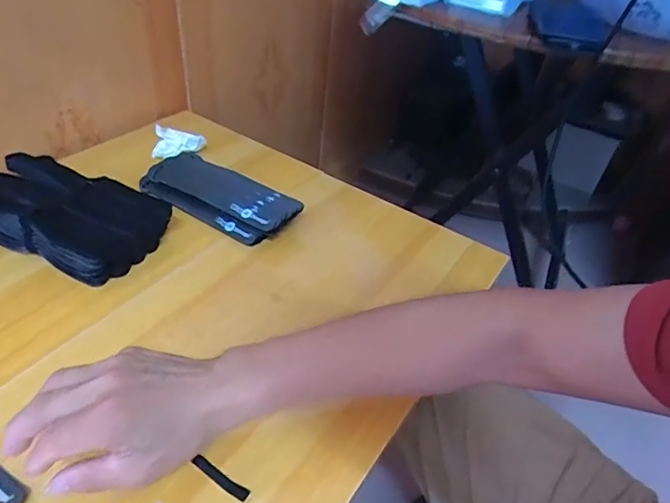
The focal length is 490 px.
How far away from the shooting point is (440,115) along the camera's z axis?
1255 millimetres

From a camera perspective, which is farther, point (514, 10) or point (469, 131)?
point (469, 131)

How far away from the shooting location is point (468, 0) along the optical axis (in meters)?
0.714

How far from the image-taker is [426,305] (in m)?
0.390

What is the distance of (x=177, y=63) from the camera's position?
0.826 m

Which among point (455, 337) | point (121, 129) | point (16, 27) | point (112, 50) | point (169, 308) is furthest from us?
point (121, 129)

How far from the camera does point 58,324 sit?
19.08 inches

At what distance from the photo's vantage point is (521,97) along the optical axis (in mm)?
1149

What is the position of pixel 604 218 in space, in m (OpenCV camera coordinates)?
(0.921, -0.112, 1.664)

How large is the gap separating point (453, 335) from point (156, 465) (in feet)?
0.743

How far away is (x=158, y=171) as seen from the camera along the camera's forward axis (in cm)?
64.1

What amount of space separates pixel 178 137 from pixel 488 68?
66.2cm

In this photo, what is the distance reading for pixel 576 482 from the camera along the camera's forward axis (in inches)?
18.68

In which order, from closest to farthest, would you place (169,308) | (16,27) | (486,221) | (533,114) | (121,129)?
(169,308), (16,27), (121,129), (533,114), (486,221)

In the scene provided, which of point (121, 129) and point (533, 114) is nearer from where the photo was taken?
point (121, 129)

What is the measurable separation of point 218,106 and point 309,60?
0.815ft

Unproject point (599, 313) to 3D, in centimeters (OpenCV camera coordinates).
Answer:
(18.4, 4.3, 33.8)

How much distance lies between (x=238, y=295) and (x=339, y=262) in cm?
14.8

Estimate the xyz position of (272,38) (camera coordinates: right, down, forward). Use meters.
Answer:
(-0.126, -0.430, 0.988)

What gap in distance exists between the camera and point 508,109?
1.215 m

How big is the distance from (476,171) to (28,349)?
4.274ft

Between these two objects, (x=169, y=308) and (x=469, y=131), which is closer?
(x=169, y=308)

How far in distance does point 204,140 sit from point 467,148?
2.880ft
